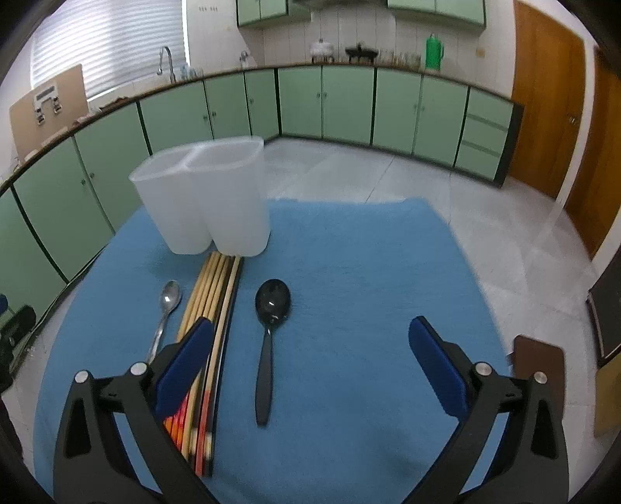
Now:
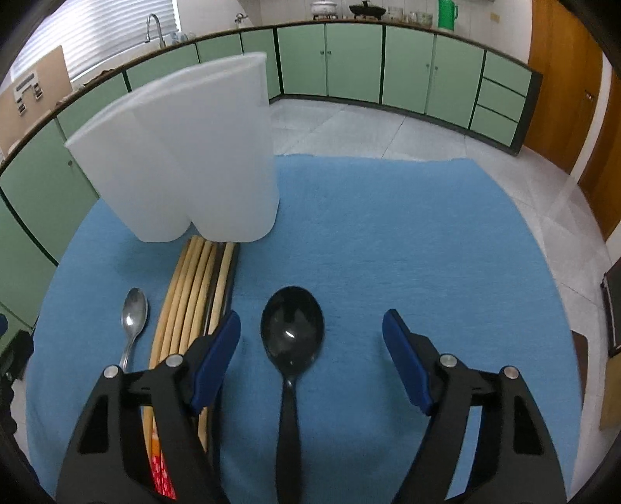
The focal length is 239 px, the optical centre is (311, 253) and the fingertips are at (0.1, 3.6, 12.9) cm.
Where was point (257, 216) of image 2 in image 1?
[254, 240]
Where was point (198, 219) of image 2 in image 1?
[218, 239]
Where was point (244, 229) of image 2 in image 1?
[246, 248]
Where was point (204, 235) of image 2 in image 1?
[220, 250]
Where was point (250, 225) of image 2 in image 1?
[249, 245]
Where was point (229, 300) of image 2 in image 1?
[236, 293]
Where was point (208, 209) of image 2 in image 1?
[223, 234]
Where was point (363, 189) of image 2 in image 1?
[327, 224]
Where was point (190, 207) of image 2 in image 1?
[213, 231]
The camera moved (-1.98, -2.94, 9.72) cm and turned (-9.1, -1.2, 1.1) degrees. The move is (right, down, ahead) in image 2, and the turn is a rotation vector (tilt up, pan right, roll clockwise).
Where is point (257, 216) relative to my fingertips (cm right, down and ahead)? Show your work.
Match in image 1: (254, 240)
Lens distortion: too large to triangulate
Estimated depth: about 15.4 cm
Right of the camera: about -3.6 cm
Down from the camera: about -2.5 cm
From the fingertips = (right, down, depth) - fingertips = (-3.6, -2.5, 15.4) - (0.1, 3.6, 12.9) = (-3.7, -6.1, 2.5) cm
Between the fingers? no
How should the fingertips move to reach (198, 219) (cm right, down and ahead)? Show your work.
Match in image 1: (218, 239)
Lens distortion: too large to triangulate
Estimated depth: about 16.0 cm
Right of the camera: about -8.4 cm
Down from the camera: about -2.5 cm
From the fingertips = (right, down, depth) - fingertips = (-8.4, -2.5, 16.0) - (0.1, 3.6, 12.9) = (-8.5, -6.1, 3.1) cm
Between the fingers? no
